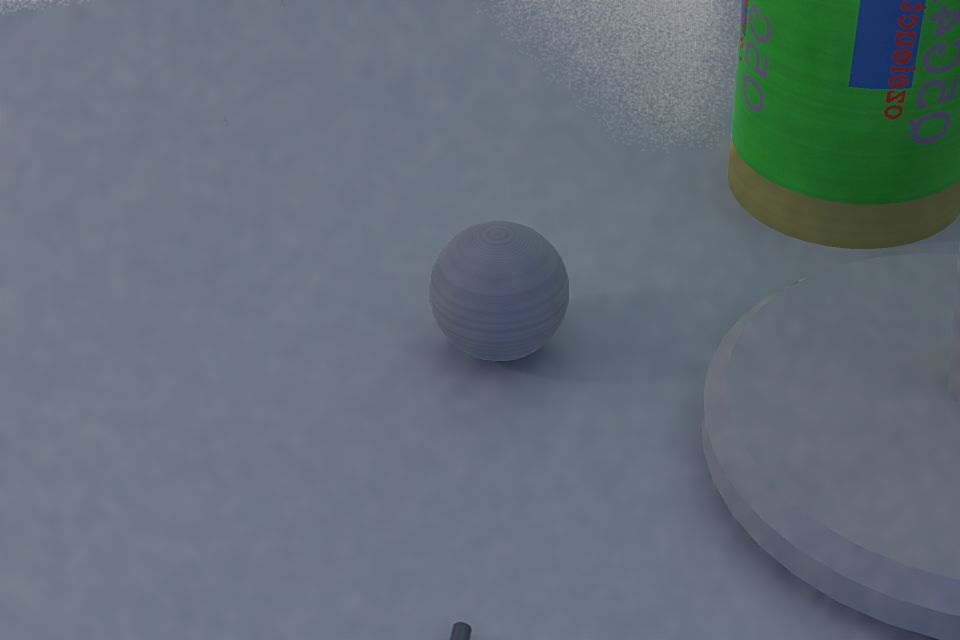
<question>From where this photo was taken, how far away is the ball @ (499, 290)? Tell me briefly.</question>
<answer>14.5 inches.</answer>
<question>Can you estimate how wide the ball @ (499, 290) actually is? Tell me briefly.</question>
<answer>Probably around 1.4 inches.</answer>
